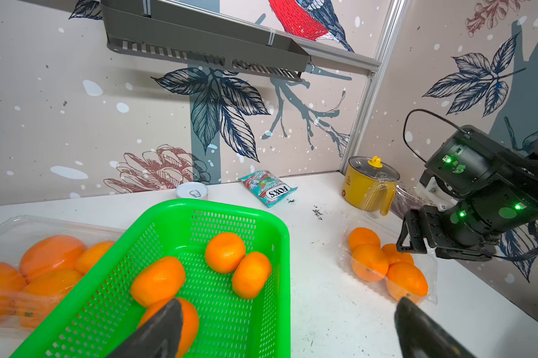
In the end effector's own frame, reaching the green tray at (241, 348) takes a move of 2.7 inches left, 10.3 inches down and 4.8 inches forward.
The horizontal offset in the image from the tool tip to the orange at (251, 274) is 2.3 inches left.
Relative to the camera, the orange at (251, 274) sits at a depth of 14.0 inches.
